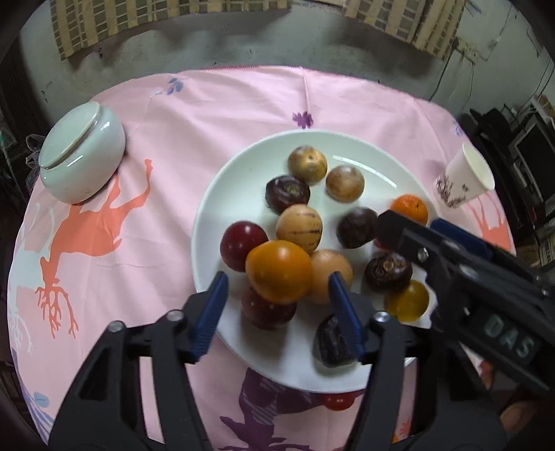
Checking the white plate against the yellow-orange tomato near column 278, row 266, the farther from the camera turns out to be the white plate.
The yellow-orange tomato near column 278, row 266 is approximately 41 millimeters in width.
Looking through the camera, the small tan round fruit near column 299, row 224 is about 158 millimeters away.
